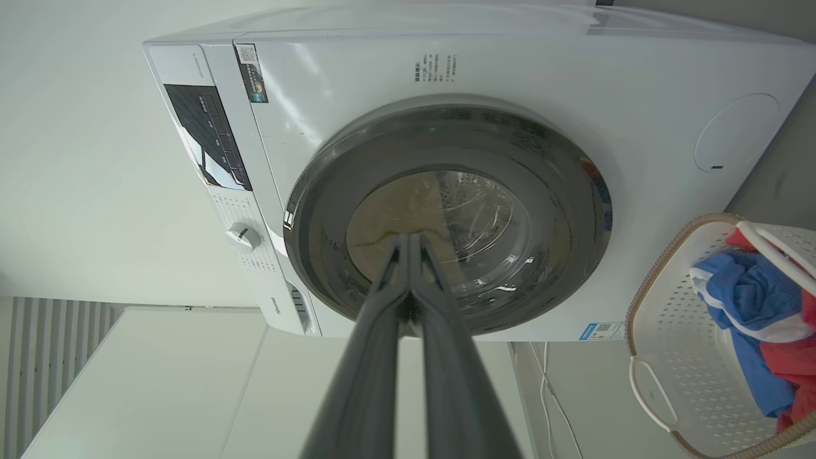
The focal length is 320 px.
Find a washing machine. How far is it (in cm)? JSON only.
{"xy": [525, 131], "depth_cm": 34.6}
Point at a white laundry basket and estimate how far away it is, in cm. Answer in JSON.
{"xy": [681, 348], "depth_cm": 50.9}
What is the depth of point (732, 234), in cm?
39.0
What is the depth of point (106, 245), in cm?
137.6
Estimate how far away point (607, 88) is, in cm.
36.3
